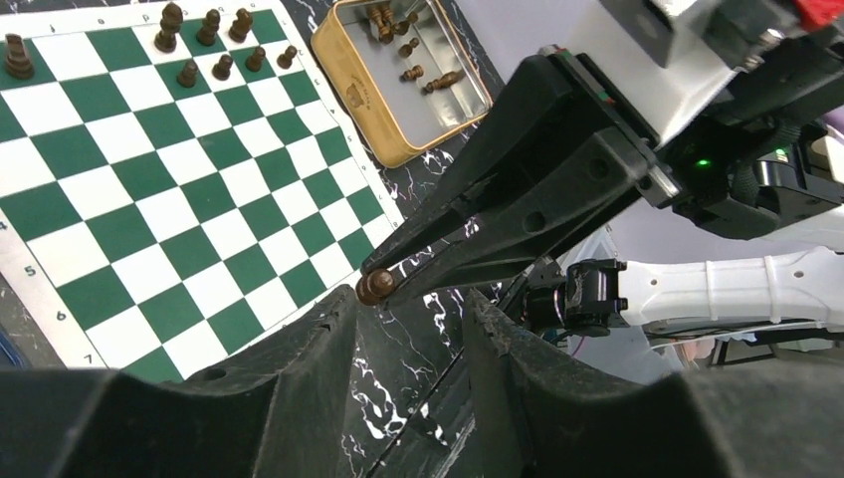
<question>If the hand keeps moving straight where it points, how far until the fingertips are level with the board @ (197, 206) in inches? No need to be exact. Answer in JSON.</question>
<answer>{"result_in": 7}</answer>
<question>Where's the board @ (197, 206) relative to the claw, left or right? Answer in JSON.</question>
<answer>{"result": "left"}</answer>
